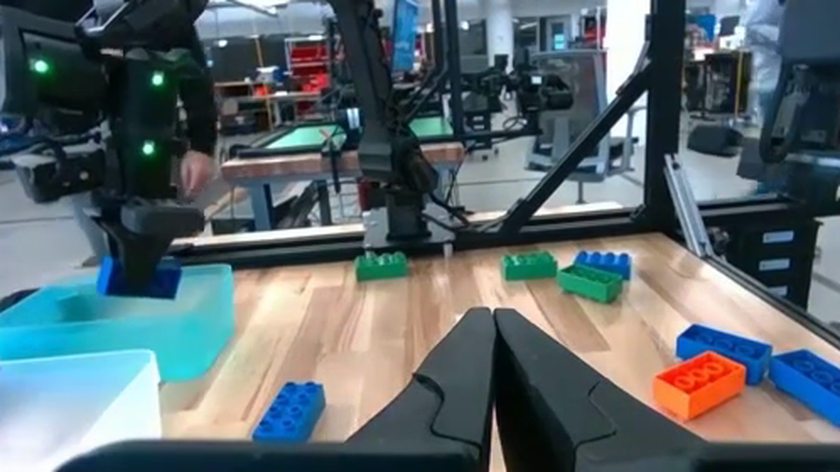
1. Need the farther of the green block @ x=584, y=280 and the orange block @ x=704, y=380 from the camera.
The green block
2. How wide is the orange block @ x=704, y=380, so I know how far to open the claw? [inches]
1.4 inches
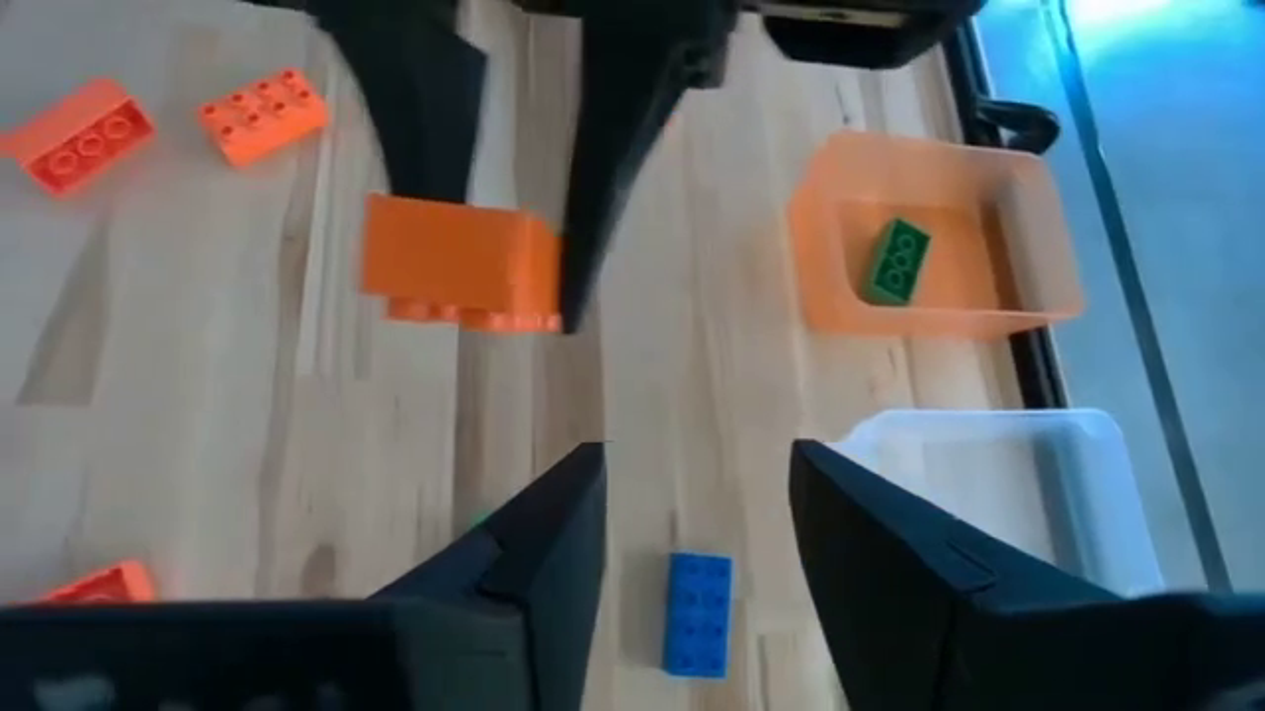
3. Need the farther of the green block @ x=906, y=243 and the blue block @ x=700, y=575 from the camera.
The green block
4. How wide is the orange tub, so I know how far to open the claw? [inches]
5.3 inches
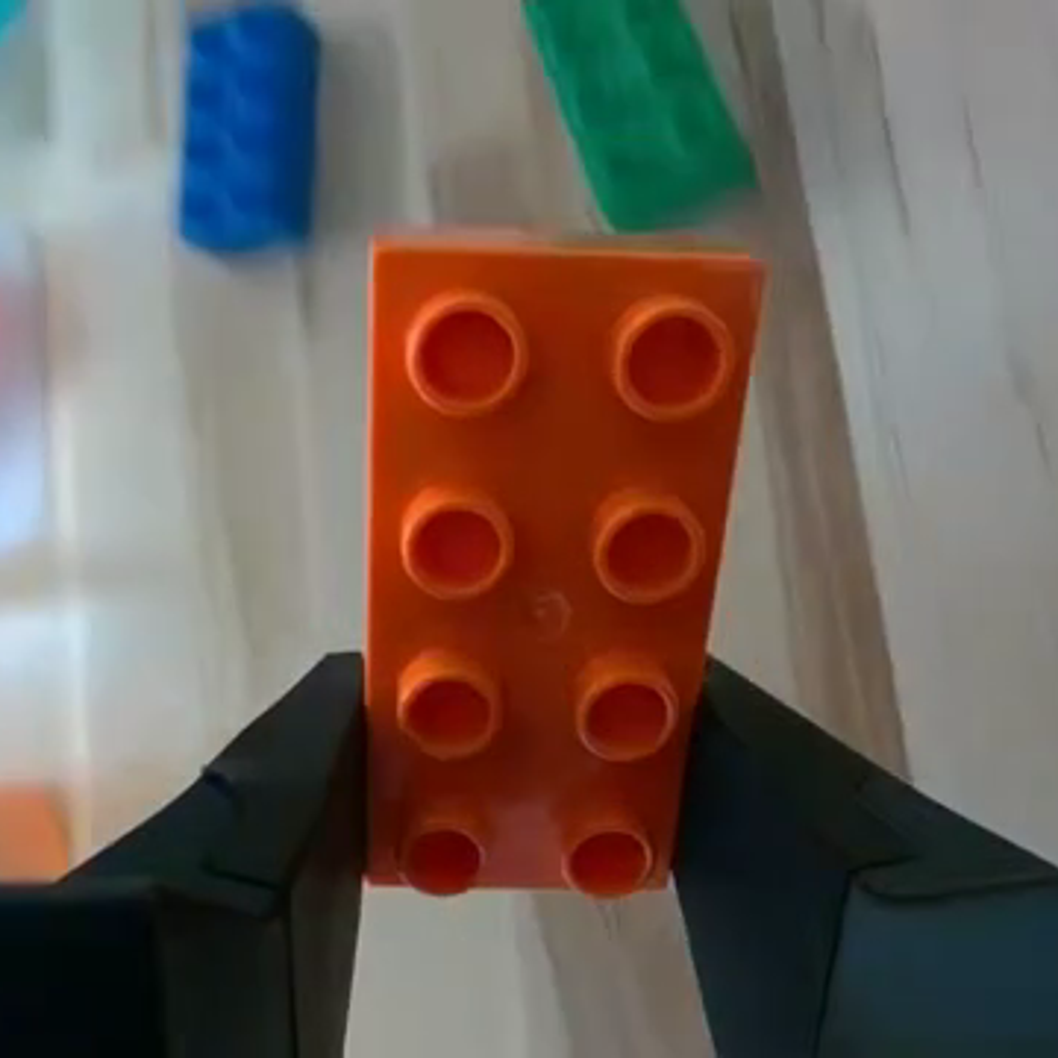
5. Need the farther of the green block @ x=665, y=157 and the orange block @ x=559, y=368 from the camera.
The green block
